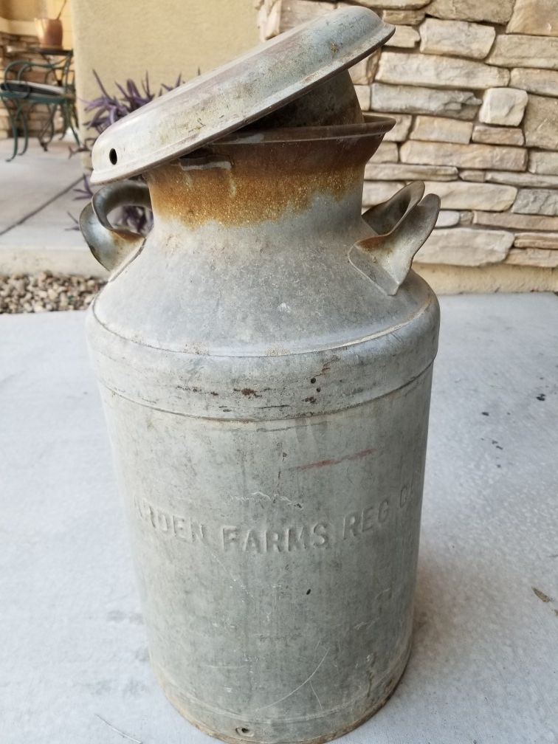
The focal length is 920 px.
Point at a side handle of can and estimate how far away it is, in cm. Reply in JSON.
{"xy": [395, 236], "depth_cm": 75.1}
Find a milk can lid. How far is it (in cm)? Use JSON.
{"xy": [236, 93], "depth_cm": 65.0}
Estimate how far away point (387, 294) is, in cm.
75.3
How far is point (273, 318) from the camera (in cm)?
70.9
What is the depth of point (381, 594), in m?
0.846
